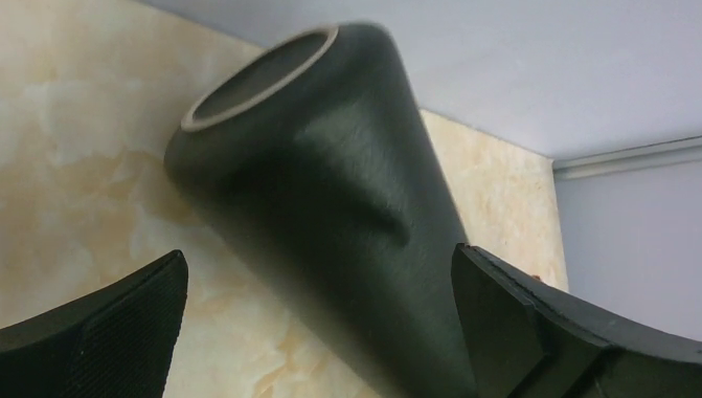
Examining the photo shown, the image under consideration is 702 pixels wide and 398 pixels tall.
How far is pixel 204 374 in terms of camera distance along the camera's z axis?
0.616 ft

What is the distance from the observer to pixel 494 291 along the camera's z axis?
0.381ft

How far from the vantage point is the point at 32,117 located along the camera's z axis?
14.8 cm

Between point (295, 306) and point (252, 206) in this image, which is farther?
point (295, 306)

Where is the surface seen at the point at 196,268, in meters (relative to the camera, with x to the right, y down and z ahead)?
(-0.067, 0.030, 0.191)

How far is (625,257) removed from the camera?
2.287 ft

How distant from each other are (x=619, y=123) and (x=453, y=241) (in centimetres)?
43.2

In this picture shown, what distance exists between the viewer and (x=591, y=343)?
7.6 centimetres

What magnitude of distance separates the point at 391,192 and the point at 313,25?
12.0cm

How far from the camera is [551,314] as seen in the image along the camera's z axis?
0.09 meters

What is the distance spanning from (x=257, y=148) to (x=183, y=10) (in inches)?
4.37

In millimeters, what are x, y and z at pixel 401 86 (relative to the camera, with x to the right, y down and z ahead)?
(17, -38, 155)

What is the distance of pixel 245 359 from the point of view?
205mm

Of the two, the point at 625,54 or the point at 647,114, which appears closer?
the point at 625,54

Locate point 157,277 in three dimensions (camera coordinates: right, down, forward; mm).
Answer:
(-51, 21, 116)

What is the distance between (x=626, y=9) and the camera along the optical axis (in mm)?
254

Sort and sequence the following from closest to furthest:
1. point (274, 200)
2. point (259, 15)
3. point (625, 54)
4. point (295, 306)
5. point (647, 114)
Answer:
point (274, 200) < point (295, 306) < point (259, 15) < point (625, 54) < point (647, 114)

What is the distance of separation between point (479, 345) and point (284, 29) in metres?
0.18

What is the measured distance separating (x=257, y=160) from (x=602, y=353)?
3.69 inches

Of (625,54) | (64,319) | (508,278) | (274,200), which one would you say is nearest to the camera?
(64,319)

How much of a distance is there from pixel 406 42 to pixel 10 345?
0.792 feet

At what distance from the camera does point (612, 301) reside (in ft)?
2.31
